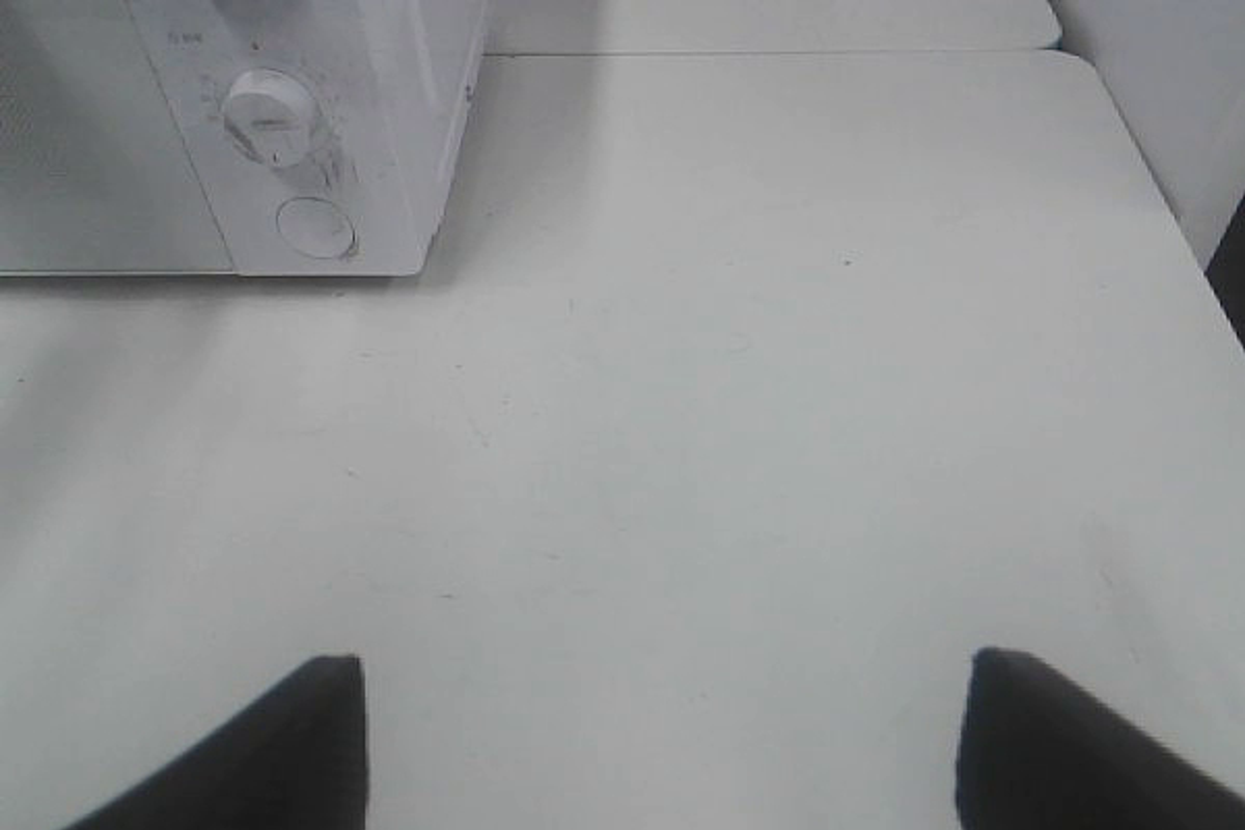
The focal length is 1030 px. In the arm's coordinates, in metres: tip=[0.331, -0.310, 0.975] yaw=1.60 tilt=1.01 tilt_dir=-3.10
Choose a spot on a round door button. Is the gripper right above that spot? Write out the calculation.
Round door button: pixel (316, 227)
Where the gripper would land: below the picture
Error right in the picture ~ -0.161 m
Error up in the picture ~ 0.339 m
Picture right, in the arm's axes = (cos(yaw), sin(yaw)) = (cos(1.60), sin(1.60)) = (-0.029, 1.000)
Picture up, in the arm's axes = (-sin(yaw), cos(yaw)) = (-1.000, -0.029)
Move = error right * picture right + error up * picture up = -0.161 * (-0.029, 1.000) + 0.339 * (-1.000, -0.029) = (-0.334, -0.171) m
Goal = tip + move = (0.331, -0.310) + (-0.334, -0.171) = (-0.003, -0.481) m
Length of the move = sqrt((-0.334)**2 + (-0.171)**2) = 0.375 m
Lined up (within 0.02 m)? 0.375 >= 0.02, so no
